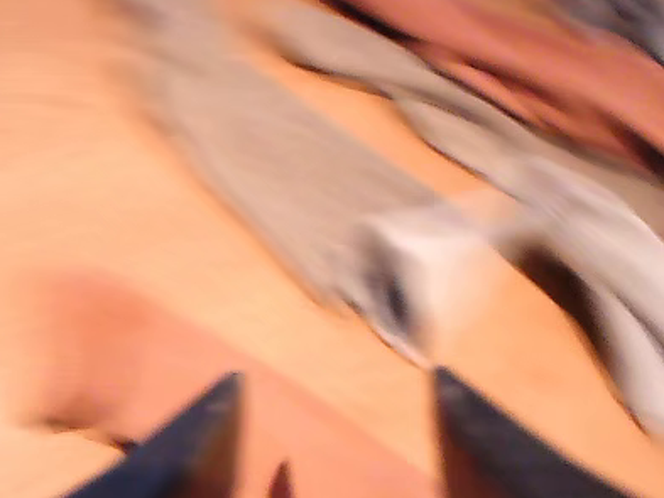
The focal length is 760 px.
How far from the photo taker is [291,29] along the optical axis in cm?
39.8

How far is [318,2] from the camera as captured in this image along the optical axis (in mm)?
443

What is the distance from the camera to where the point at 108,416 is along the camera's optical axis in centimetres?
26.5

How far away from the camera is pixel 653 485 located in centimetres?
30.9

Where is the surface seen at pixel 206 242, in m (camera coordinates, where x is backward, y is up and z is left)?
(-0.324, 0.003, 0.053)

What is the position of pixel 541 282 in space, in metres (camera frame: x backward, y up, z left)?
(-0.357, -0.015, -0.097)

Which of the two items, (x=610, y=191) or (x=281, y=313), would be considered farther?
(x=610, y=191)

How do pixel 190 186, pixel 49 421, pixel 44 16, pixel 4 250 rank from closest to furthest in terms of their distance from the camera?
pixel 49 421
pixel 4 250
pixel 190 186
pixel 44 16

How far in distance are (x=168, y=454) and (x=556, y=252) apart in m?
0.259

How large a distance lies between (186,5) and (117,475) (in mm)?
327

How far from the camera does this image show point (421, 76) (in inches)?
15.92

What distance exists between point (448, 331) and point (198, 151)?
0.136 meters

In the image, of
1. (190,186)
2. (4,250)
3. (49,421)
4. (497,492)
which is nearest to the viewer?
(497,492)

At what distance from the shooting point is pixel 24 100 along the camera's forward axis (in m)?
0.345

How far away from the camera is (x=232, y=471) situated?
0.124 meters

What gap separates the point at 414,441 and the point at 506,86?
205 millimetres

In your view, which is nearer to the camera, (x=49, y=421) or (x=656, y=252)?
(x=49, y=421)

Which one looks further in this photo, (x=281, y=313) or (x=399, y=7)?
(x=399, y=7)

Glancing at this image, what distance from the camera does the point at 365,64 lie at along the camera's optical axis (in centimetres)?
40.1

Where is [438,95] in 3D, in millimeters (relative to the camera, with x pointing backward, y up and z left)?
(-401, 81, -56)

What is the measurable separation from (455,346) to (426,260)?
5.4 cm

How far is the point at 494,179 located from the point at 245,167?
0.128m

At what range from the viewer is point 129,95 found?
0.363 metres
